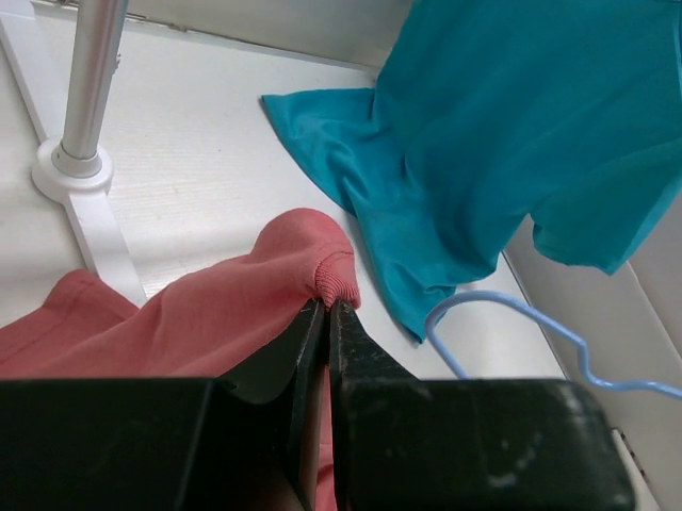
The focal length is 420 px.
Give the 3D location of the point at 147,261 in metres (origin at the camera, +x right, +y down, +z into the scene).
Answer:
(-0.178, 0.000, 0.376)

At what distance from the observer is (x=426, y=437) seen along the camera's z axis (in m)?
0.03

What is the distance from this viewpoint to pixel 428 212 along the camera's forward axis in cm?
57.7

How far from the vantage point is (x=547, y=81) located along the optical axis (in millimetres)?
472

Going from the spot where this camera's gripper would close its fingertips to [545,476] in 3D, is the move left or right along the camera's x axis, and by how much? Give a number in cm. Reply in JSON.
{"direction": "right", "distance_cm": 2.0}

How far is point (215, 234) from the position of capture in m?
0.42

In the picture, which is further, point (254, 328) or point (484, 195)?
point (484, 195)

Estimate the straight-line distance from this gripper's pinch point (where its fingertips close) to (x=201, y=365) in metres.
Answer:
0.06

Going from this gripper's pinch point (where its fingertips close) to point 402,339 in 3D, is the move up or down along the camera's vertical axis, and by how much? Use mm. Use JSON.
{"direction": "down", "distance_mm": 78}

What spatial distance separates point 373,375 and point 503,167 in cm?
49.2

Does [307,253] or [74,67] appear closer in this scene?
[307,253]

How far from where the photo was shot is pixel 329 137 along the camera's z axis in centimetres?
53.8

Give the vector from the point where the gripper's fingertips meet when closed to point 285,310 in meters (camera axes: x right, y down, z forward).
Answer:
(-0.016, 0.002, 0.005)

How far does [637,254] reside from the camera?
617mm

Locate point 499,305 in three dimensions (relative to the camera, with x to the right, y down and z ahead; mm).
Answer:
(240, 67, 645)

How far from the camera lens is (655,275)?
60.3 centimetres

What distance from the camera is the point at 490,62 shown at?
1.785 ft

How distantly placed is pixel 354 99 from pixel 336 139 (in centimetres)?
13.8

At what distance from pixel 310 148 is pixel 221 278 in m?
0.39

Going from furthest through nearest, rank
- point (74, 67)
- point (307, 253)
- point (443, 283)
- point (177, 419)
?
point (443, 283) → point (74, 67) → point (307, 253) → point (177, 419)

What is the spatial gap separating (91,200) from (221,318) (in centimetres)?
25.6

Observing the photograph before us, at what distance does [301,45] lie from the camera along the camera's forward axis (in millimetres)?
666

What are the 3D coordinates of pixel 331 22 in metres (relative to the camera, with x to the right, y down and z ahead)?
(-0.019, -0.376, 0.652)

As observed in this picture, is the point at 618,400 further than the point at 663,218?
Yes

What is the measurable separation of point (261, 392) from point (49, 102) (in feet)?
1.37

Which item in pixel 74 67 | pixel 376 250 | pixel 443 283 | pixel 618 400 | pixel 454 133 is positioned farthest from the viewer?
pixel 618 400

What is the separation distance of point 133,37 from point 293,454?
1.791ft
